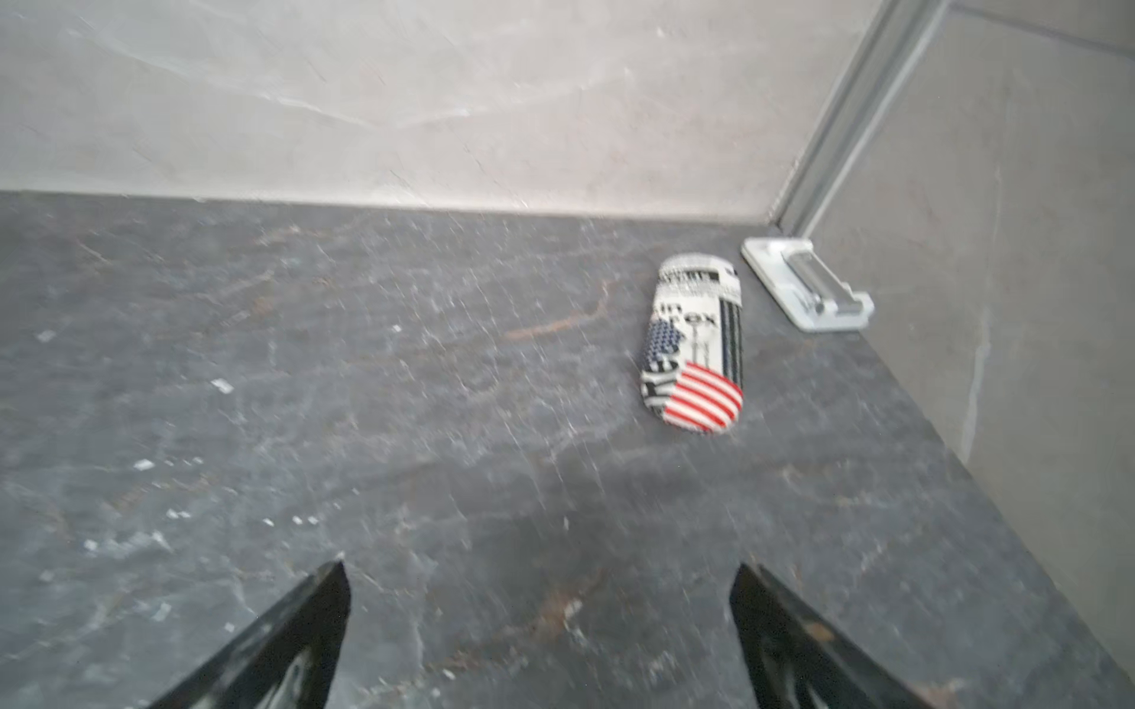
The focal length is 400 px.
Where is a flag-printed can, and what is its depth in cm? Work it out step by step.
Location: (691, 358)
Opposite edges: (647, 342), (740, 342)
Apparent size = 740 - 647 = 93 px
Actual size: about 5.7 cm
Depth = focal length * actual size / apparent size = 400 * 5.7 / 93 = 24.5 cm
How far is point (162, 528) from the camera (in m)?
0.19
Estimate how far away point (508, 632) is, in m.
0.18
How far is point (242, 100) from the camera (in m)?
0.35
